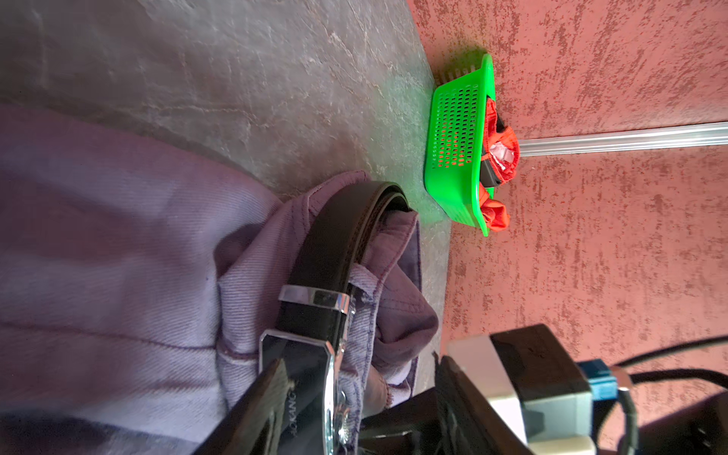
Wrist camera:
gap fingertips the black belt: 0.04 m
